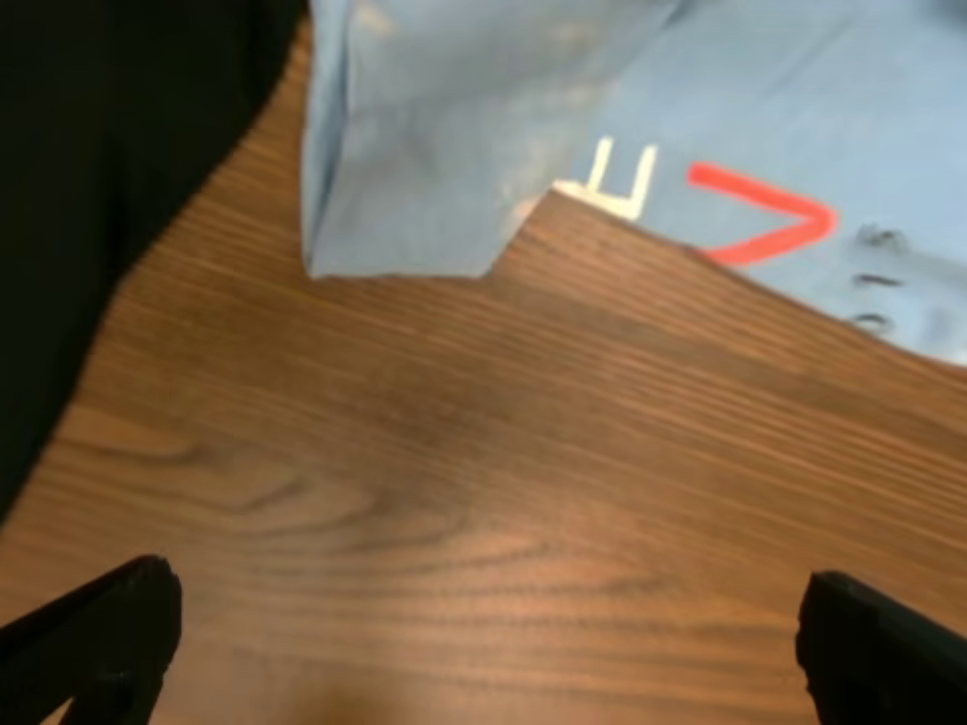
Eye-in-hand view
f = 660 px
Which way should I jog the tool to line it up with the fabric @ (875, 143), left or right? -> Right.
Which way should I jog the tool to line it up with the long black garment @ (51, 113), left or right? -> Left.
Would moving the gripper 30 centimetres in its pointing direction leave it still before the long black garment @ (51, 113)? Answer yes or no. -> No.
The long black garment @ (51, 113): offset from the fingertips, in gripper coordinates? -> 0.132 metres left; 0.054 metres up; 0.136 metres forward.
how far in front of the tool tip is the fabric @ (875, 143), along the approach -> 0.155 metres.
